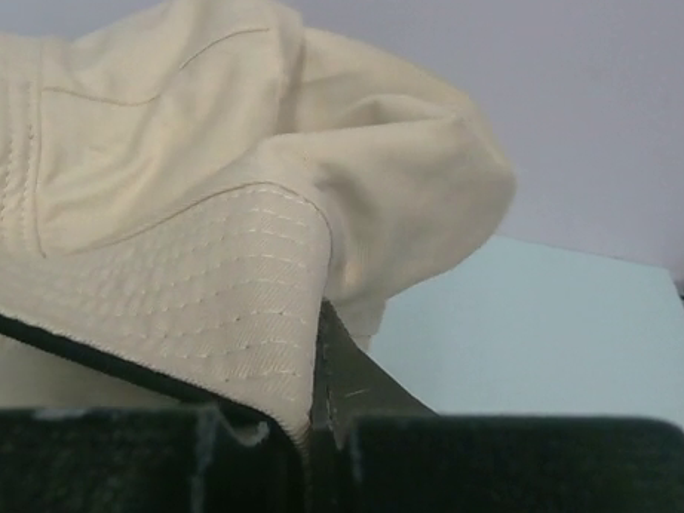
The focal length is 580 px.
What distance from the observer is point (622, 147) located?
0.651 meters

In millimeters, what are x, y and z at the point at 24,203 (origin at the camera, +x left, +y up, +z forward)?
(96, 16, 167)

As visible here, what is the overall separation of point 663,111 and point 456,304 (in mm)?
295

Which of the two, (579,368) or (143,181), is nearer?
(143,181)

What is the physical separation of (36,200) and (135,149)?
0.112 ft

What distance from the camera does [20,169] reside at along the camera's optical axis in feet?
0.558

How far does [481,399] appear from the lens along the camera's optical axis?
56.8 centimetres

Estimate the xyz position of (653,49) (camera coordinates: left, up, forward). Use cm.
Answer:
(-30.3, 20.3, 57.6)

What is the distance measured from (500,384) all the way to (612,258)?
0.284 m

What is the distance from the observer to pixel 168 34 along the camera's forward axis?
0.199m

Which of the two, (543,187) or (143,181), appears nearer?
(143,181)

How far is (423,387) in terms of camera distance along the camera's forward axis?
0.568m

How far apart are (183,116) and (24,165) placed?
2.01 inches

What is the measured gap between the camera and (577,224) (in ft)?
2.391

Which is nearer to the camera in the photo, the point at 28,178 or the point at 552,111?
the point at 28,178

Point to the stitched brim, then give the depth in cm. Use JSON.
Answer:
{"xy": [214, 285], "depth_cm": 11.5}

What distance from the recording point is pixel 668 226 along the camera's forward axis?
0.716m

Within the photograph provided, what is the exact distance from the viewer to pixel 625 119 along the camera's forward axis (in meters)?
0.629
